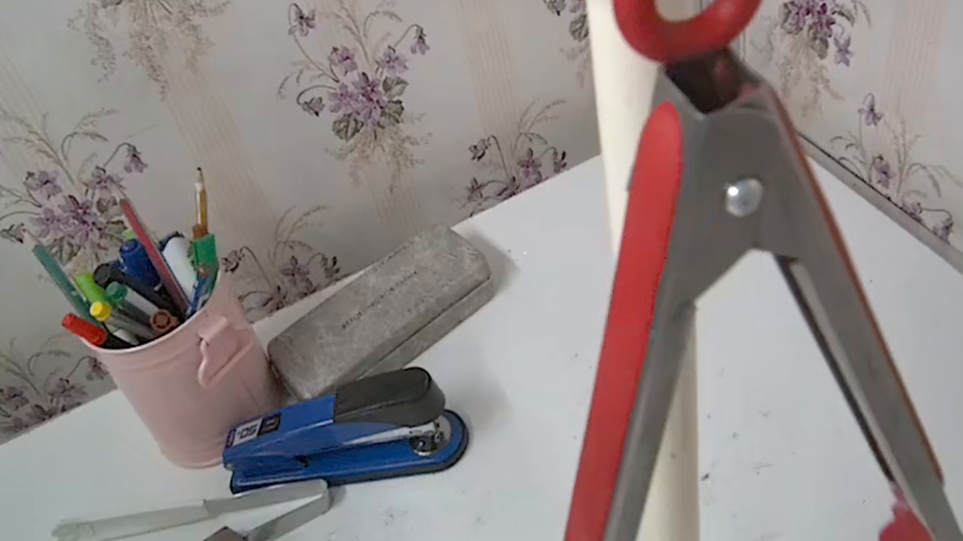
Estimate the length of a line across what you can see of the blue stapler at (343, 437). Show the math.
True size: about 6.0 cm
Endpoints: (336, 389), (351, 481)
Apparent size = sqrt((351 - 336)^2 + (481 - 389)^2) = 93 px
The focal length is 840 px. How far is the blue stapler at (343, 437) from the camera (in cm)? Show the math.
Distance = focal length * true size / apparent size = 840 * 6.0 / 93 = 54.2 cm
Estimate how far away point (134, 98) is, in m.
0.606
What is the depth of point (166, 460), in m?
0.583
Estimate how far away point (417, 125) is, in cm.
71.0
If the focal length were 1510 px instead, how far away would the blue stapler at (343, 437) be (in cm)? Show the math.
Distance = focal length * true size / apparent size = 1510 * 6.0 / 93 = 97.4 cm
